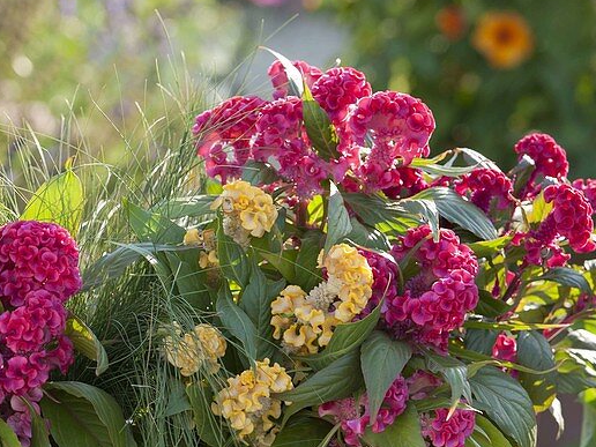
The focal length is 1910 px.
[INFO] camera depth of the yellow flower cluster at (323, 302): 1.2 m
